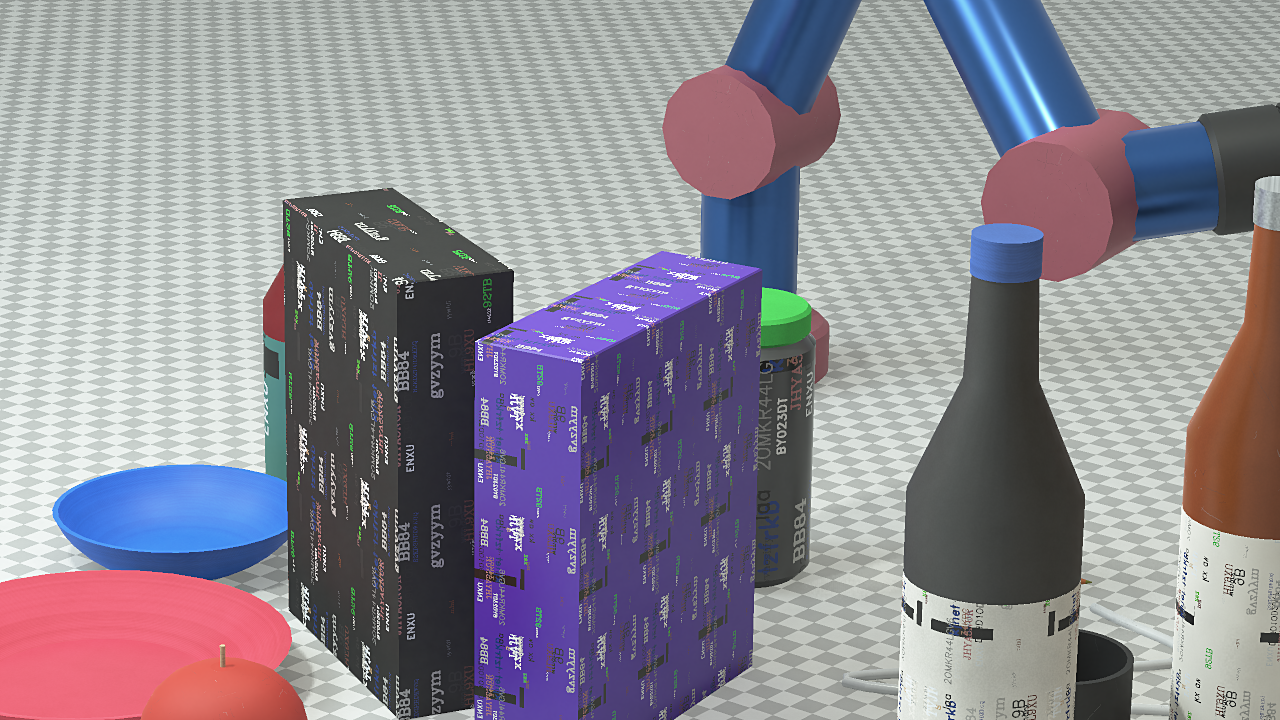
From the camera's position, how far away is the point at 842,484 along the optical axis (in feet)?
7.249

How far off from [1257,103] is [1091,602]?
3.574ft

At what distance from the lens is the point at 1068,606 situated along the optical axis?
1.650 meters

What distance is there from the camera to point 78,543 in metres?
2.029

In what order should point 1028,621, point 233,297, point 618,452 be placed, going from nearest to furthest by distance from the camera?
point 1028,621 → point 618,452 → point 233,297

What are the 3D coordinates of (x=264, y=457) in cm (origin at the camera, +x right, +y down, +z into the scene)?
(-21.6, 5.6, 223.8)

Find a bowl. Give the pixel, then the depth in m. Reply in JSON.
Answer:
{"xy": [176, 519], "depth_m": 2.117}

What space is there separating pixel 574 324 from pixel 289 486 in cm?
25.5

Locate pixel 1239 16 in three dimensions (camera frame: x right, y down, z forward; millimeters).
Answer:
(513, -294, 3337)

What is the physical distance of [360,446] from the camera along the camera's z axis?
188.5 cm

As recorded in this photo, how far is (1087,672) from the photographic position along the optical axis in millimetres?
1795

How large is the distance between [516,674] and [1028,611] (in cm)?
28.6

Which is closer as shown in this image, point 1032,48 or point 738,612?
point 738,612

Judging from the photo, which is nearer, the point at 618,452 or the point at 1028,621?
the point at 1028,621

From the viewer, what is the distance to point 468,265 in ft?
6.042

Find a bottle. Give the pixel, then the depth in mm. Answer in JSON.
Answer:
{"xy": [994, 519], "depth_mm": 1622}

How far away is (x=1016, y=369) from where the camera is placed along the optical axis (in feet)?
5.329

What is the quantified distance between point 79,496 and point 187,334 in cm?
37.2

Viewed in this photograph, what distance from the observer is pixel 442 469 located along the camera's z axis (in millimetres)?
1852
